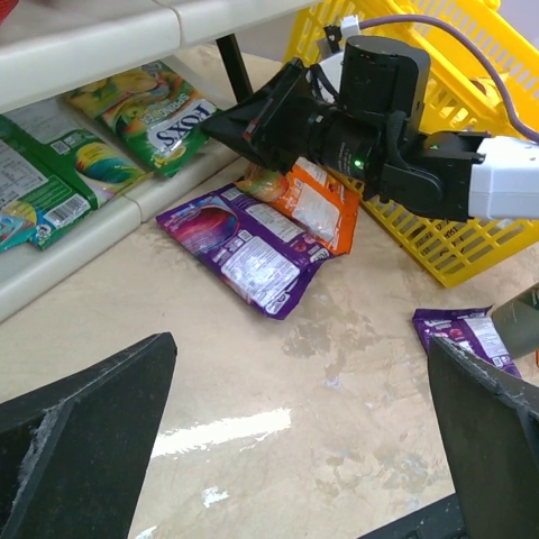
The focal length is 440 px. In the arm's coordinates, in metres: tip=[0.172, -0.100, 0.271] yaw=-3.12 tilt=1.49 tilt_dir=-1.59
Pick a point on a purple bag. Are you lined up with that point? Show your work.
Purple bag: pixel (250, 246)
Spot straight below the gripper: (164, 487)
Gap right in the picture ≈ 0.037 m
Gap up in the picture ≈ 0.228 m
Picture right, in the arm's axes = (cos(yaw), sin(yaw)) = (cos(-3.12), sin(-3.12)) = (-1.000, -0.022)
Picture up, in the arm's axes = (-sin(yaw), cos(yaw)) = (0.022, -1.000)
Move = gap right · picture right + gap up · picture up = 0.037 · (-1.000, -0.022) + 0.228 · (0.022, -1.000) = (-0.032, -0.229) m
Target = tip + move = (0.172, -0.100) + (-0.032, -0.229) = (0.140, -0.329) m
Distance to move = √((-0.032)² + (-0.229)²) = 0.231 m
Lined up (within 0.02 m)? 0.231 ≥ 0.02, so no
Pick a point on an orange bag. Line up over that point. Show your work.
Orange bag: pixel (308, 195)
Spot straight below the gripper: (164, 487)
Gap right in the picture ≈ 0.101 m
Gap up in the picture ≈ 0.335 m
Picture right, in the arm's axes = (cos(yaw), sin(yaw)) = (cos(-3.12), sin(-3.12)) = (-1.000, -0.022)
Picture up, in the arm's axes = (-sin(yaw), cos(yaw)) = (0.022, -1.000)
Move = gap right · picture right + gap up · picture up = 0.101 · (-1.000, -0.022) + 0.335 · (0.022, -1.000) = (-0.094, -0.337) m
Target = tip + move = (0.172, -0.100) + (-0.094, -0.337) = (0.078, -0.437) m
Distance to move = √((-0.094)² + (-0.337)²) = 0.350 m
Already lined up (within 0.02 m)? 0.350 ≥ 0.02, so no
